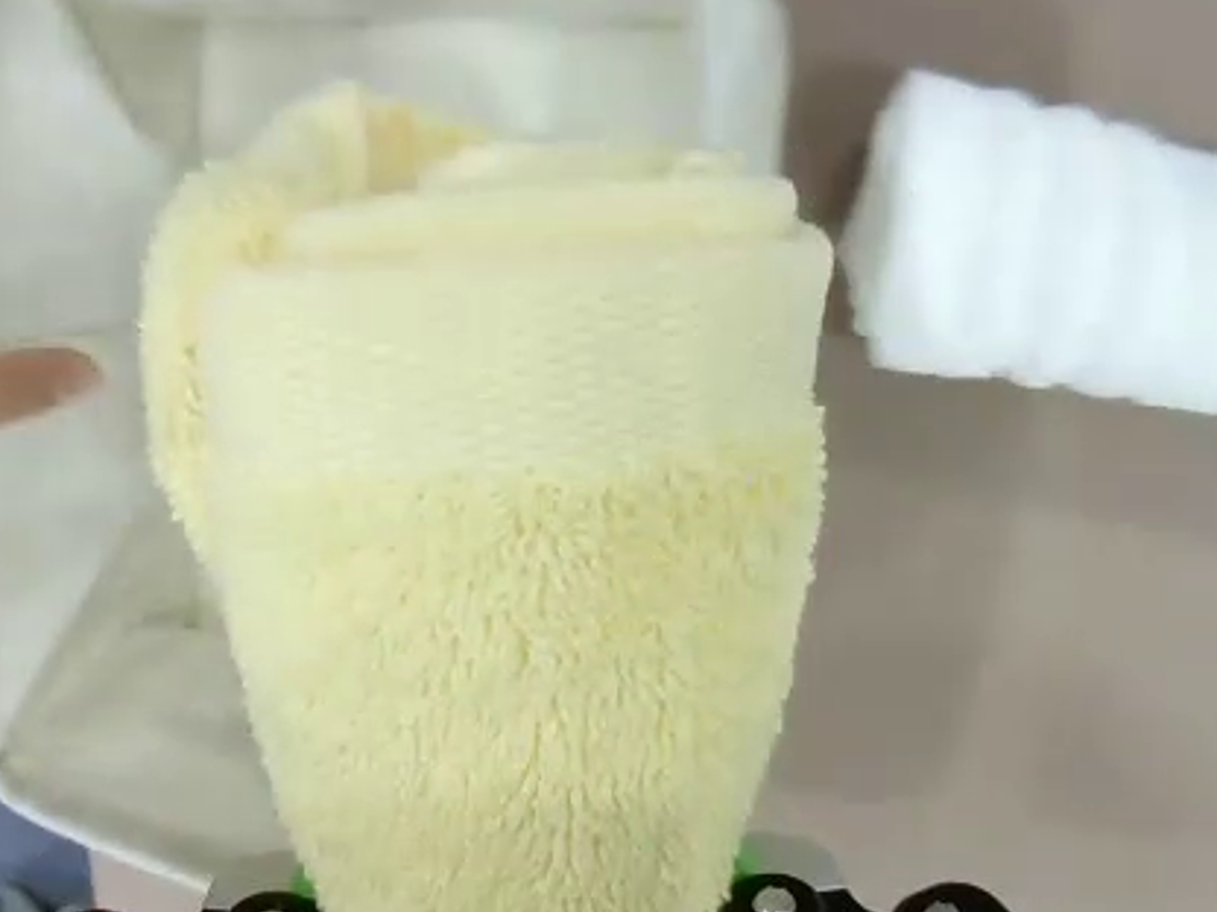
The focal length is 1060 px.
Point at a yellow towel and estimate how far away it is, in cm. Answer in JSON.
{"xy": [490, 425], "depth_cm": 8.3}
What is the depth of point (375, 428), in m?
0.084
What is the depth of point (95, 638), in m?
0.363
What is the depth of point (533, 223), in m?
0.084
